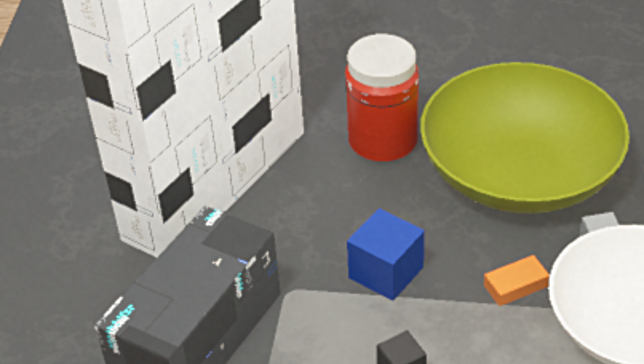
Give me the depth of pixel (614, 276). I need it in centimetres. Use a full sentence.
Pixel (614, 276) appears at a camera distance of 94.0 centimeters.
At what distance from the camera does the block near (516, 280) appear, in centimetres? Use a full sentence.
The camera is separated from the block near (516, 280) by 93.7 centimeters.
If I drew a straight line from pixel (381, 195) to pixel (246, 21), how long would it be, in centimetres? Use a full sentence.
The distance from pixel (381, 195) to pixel (246, 21) is 19.7 centimeters.
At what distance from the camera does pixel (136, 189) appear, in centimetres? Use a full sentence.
In this image, the depth of pixel (136, 189) is roughly 94.4 centimeters.
